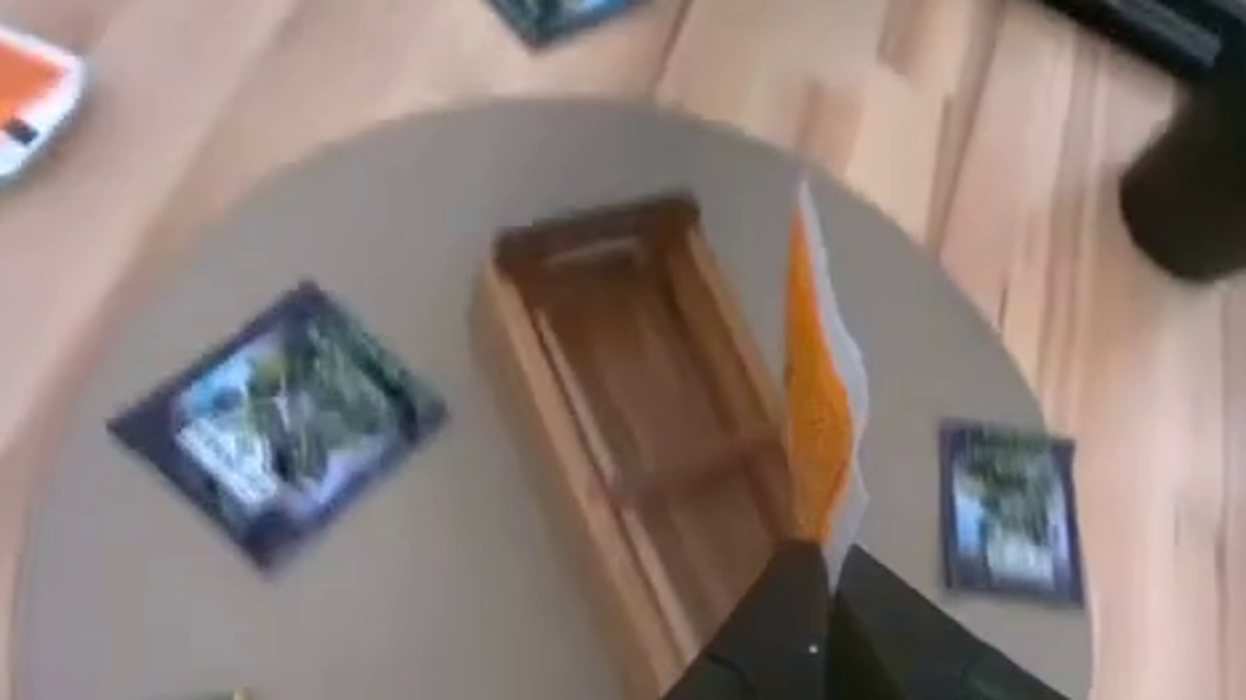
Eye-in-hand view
<question>If the camera had to dodge the navy packet located at <280, 424>, which way should it dodge, left or right?</question>
<answer>Right.</answer>
<question>If the navy packet located at <280, 424> were nudged away from the picture's centre line, which way would it travel, right or left?</question>
<answer>Left.</answer>
